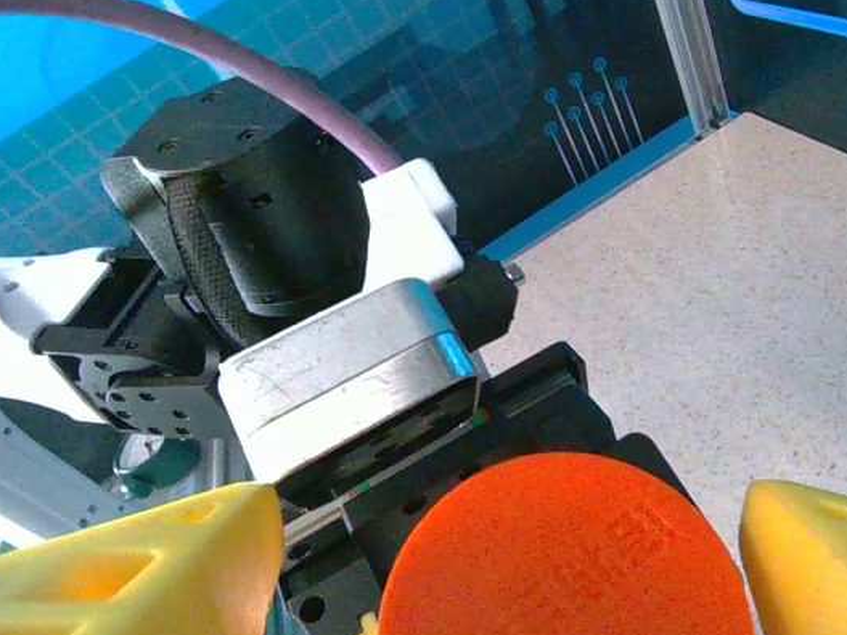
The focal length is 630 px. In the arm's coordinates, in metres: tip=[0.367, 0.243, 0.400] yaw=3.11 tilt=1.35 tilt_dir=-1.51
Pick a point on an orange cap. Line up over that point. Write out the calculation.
Orange cap: at (564, 555)
Where the gripper would land: (509, 513)
Error right in the picture ~ 0.008 m
Error up in the picture ~ -0.009 m
Picture right, in the arm's axes = (cos(yaw), sin(yaw)) = (cos(3.11), sin(3.11)) = (-1.000, 0.032)
Picture up, in the arm's axes = (-sin(yaw), cos(yaw)) = (-0.032, -1.000)
Move = error right * picture right + error up * picture up = 0.008 * (-1.000, 0.032) + (-0.009) * (-0.032, -1.000) = (-0.008, 0.009) m
Goal = tip + move = (0.367, 0.243) + (-0.008, 0.009) = (0.359, 0.252) m
Distance to move = sqrt((-0.008)**2 + 0.009**2) = 0.012 m
Lined up before the move (within 0.02 m)? 0.012 < 0.02, so yes
